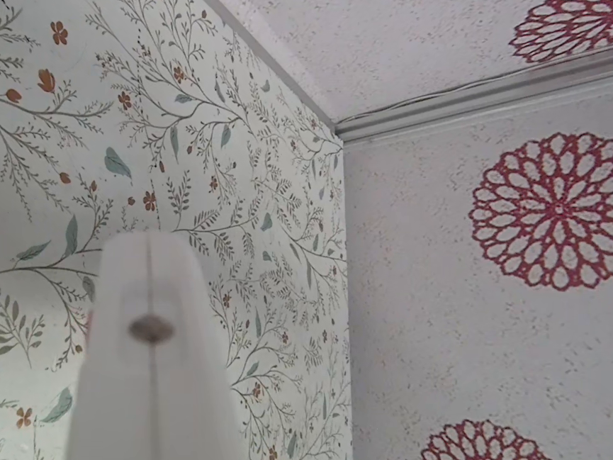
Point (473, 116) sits 873 mm from the camera.
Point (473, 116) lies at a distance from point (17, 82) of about 738 mm.
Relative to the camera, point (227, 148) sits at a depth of 523 mm.
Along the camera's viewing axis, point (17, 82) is 277 mm out.
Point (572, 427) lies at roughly 753 mm from the camera.
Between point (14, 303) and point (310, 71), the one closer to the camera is point (14, 303).
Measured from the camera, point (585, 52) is 813 mm away.
